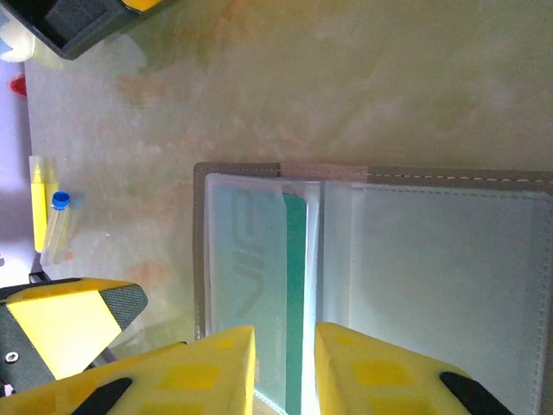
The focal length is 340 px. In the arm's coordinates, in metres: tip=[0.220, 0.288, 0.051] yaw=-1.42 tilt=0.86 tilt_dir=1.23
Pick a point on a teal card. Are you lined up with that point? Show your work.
Teal card: pixel (295, 294)
Going straight down, the gripper lands at: (349, 309)
Offset right in the picture ≈ -0.021 m
Offset up in the picture ≈ 0.002 m
Picture right, in the arm's axes = (cos(yaw), sin(yaw)) = (cos(-1.42), sin(-1.42)) = (0.150, -0.989)
Picture up, in the arm's axes = (-sin(yaw), cos(yaw)) = (0.989, 0.150)
Move = offset right × picture right + offset up × picture up = -0.021 × (0.150, -0.989) + 0.002 × (0.989, 0.150) = (-0.001, 0.021) m
Goal = tip + move = (0.220, 0.288) + (-0.001, 0.021) = (0.219, 0.309) m
Distance to move = √((-0.001)² + 0.021²) = 0.021 m
Lined up (within 0.02 m)? 0.021 ≥ 0.02, so no
